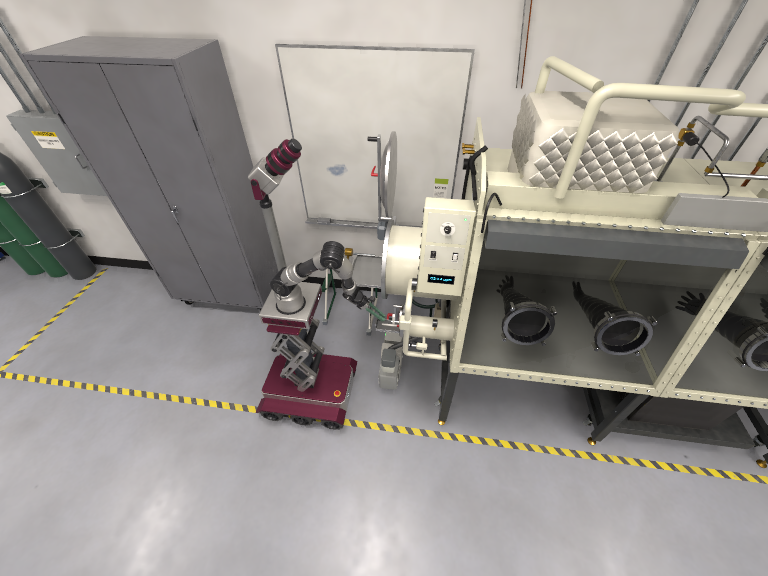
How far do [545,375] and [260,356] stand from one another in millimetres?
2243

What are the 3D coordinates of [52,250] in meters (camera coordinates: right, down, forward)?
(-3.207, -0.363, 3.453)

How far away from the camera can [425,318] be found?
2044 mm

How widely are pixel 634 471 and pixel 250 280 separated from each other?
10.304 feet

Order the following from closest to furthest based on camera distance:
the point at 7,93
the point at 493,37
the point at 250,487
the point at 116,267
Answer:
1. the point at 493,37
2. the point at 250,487
3. the point at 7,93
4. the point at 116,267

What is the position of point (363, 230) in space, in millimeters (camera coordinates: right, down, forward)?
(-178, -498, 3092)

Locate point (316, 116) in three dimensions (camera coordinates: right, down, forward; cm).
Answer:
(-46.2, -117.4, 244.4)

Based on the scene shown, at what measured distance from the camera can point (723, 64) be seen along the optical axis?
6.419 feet

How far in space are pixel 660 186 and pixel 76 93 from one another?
9.996 feet

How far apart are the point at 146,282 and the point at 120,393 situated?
132.0cm

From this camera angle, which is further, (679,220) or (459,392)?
(459,392)

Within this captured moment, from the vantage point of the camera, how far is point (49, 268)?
367.2 cm

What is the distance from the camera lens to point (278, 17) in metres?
2.090

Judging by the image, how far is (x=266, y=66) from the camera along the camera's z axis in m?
2.284

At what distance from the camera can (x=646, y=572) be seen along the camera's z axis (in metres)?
2.022

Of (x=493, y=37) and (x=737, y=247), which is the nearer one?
(x=737, y=247)

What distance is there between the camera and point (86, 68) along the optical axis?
1949 millimetres

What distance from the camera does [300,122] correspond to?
2.489m

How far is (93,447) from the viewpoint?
2.527 meters

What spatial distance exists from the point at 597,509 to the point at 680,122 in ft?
8.035

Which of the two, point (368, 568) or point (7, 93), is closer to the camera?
point (368, 568)

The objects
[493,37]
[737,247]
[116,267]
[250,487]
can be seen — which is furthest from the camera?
[116,267]

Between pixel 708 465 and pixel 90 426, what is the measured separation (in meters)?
4.378
